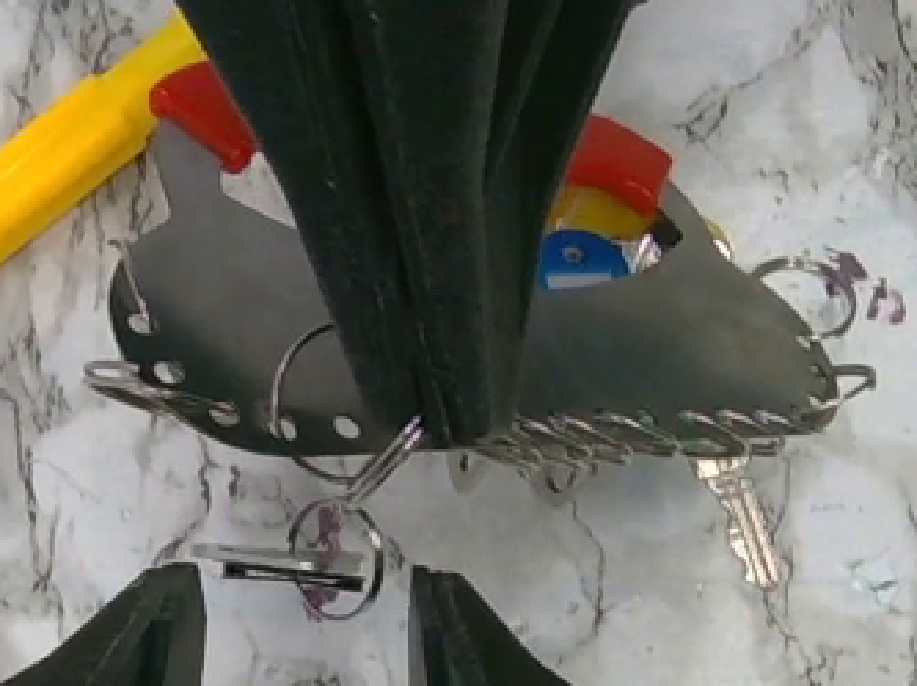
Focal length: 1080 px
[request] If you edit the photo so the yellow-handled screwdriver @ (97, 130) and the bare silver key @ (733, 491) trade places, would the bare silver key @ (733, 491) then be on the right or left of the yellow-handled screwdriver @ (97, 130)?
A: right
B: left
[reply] B
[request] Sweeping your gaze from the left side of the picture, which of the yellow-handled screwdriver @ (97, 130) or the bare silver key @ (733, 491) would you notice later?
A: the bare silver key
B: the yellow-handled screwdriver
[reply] A
